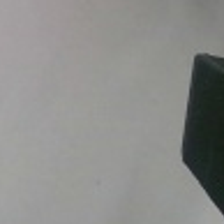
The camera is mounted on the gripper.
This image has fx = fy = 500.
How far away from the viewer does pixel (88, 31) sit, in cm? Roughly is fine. 21
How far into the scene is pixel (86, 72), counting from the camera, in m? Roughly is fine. 0.20
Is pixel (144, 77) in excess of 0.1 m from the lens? Yes
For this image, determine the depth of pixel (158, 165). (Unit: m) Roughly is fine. 0.20
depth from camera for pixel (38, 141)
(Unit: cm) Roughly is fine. 18
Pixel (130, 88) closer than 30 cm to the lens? Yes
